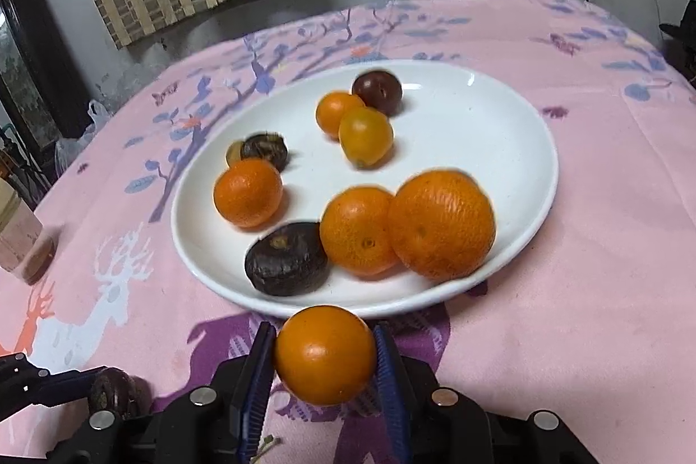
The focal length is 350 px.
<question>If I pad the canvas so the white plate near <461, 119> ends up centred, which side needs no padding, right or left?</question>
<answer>left</answer>
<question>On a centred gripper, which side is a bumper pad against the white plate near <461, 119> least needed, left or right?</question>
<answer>left</answer>
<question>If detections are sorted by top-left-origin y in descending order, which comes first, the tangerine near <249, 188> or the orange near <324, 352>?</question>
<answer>the orange</answer>
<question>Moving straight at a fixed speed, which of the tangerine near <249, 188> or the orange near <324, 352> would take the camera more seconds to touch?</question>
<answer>the tangerine</answer>
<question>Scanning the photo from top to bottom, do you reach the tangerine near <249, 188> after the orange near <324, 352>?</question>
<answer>no</answer>
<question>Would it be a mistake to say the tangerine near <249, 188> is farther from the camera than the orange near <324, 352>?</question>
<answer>no</answer>
